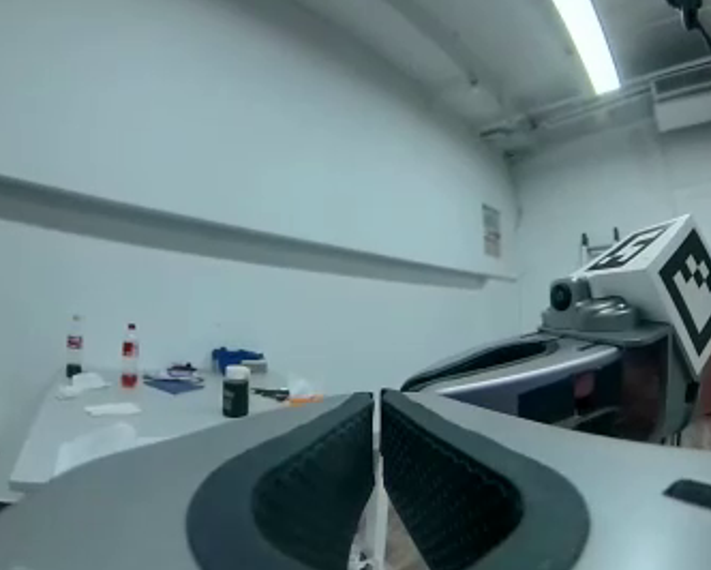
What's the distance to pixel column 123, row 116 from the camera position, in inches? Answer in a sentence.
The camera sees pixel column 123, row 116 at a depth of 47.6in.

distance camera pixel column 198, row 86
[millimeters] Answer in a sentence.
From the lens, pixel column 198, row 86 is about 1414mm away.

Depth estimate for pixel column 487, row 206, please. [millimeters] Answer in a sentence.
The distance from the camera to pixel column 487, row 206 is 3189mm.

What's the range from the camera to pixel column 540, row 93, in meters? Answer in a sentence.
Seen from the camera, pixel column 540, row 93 lies at a depth of 2.610m.

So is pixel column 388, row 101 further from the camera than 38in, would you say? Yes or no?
Yes.

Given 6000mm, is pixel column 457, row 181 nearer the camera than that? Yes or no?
Yes.

